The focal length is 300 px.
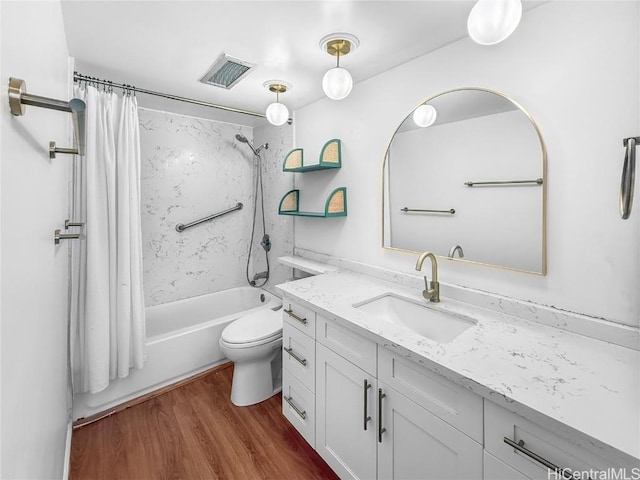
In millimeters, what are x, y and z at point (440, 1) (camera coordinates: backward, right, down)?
(-1202, 489, -969)

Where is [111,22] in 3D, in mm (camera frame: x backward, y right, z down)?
(-1340, -944, -985)

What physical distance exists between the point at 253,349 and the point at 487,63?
204cm

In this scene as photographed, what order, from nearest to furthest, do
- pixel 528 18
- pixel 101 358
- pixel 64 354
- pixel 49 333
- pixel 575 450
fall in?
pixel 575 450, pixel 49 333, pixel 528 18, pixel 64 354, pixel 101 358

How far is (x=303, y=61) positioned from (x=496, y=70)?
3.25ft

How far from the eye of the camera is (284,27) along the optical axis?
1370mm

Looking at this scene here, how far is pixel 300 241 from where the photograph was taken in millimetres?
2580

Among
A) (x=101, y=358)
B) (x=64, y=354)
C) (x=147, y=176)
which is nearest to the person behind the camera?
(x=64, y=354)

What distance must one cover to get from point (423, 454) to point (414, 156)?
1402 mm

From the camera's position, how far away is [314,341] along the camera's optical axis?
1.53m

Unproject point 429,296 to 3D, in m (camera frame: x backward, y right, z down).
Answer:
(-1.48, 0.55, 0.28)

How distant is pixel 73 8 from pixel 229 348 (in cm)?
188

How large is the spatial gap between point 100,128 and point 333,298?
1.77m

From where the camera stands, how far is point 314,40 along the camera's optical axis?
1472 mm

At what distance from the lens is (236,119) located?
2854mm

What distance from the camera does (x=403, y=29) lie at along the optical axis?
4.55 feet

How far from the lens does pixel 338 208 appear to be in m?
2.08

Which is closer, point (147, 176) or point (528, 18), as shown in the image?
point (528, 18)

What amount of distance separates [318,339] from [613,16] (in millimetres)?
1714

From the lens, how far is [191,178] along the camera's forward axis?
2777mm

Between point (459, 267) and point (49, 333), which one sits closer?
point (49, 333)

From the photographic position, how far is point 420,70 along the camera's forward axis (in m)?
1.62

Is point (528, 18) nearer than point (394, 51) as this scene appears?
Yes
